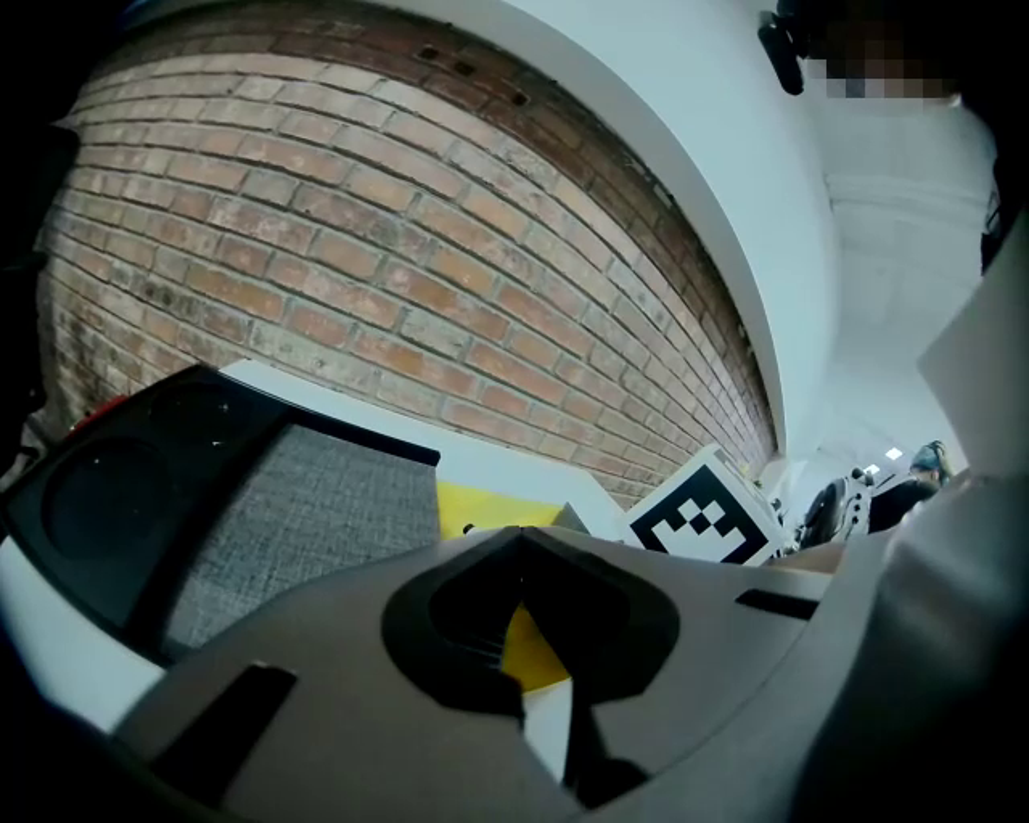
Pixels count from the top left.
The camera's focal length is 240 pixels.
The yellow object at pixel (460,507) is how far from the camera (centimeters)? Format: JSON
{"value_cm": 25.8}

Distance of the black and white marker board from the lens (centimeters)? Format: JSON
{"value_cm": 9.6}

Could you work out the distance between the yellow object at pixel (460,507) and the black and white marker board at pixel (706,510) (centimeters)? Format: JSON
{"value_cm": 23.2}

